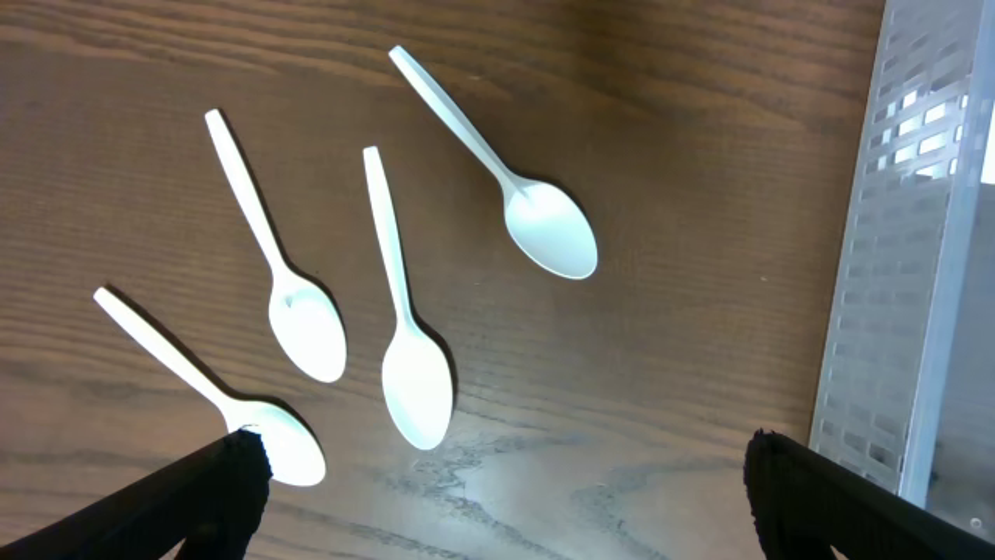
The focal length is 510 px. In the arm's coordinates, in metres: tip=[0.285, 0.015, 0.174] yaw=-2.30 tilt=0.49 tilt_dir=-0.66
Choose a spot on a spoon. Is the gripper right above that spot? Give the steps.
Spoon: pixel (305, 321)
Spot straight below the gripper: (512, 354)
Gap right in the picture: about -0.116 m
Gap up in the picture: about 0.017 m
Picture right, in the arm's axes = (cos(yaw), sin(yaw)) = (cos(-2.30), sin(-2.30)) = (-0.666, -0.746)
Picture up, in the arm's axes = (-sin(yaw), cos(yaw)) = (0.746, -0.666)
Move = gap right * picture right + gap up * picture up = -0.116 * (-0.666, -0.746) + 0.017 * (0.746, -0.666) = (0.090, 0.075) m
Goal = tip + move = (0.285, 0.015) + (0.090, 0.075) = (0.375, 0.090) m
Length of the move = sqrt(0.090^2 + 0.075^2) = 0.117 m
Lined up (within 0.02 m)? 0.117 >= 0.02, so no
